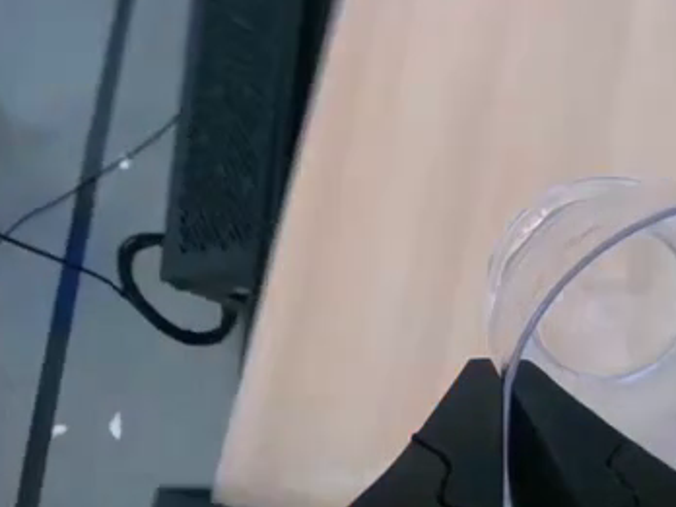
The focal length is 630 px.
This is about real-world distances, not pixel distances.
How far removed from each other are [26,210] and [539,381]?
2.029 metres

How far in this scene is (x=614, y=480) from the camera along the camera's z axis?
0.059 meters

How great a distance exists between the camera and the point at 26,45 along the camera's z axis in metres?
2.165

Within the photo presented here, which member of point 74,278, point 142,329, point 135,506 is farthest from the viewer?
point 74,278

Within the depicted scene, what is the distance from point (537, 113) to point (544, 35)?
40 mm

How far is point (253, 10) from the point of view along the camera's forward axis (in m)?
0.961

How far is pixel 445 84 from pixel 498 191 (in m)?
0.062

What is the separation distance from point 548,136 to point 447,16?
0.280ft

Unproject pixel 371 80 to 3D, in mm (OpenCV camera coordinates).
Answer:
(18, -84, 312)

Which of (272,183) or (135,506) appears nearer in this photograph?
(272,183)

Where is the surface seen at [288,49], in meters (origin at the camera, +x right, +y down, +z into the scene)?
(-0.039, -0.170, 0.549)

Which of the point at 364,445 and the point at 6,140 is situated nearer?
the point at 364,445

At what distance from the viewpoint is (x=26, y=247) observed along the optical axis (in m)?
1.848

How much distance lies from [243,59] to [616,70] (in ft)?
2.470

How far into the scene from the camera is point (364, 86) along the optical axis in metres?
0.312

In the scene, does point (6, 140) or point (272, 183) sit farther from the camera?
point (6, 140)

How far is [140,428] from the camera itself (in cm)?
148.2

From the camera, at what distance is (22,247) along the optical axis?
72.94 inches

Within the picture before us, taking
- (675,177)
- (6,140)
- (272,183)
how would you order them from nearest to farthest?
(675,177)
(272,183)
(6,140)

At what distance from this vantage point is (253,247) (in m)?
0.840

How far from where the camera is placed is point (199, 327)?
4.473 feet

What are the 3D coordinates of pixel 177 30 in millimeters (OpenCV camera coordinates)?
(-438, -626, 1893)

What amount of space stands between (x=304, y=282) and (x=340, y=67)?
111mm
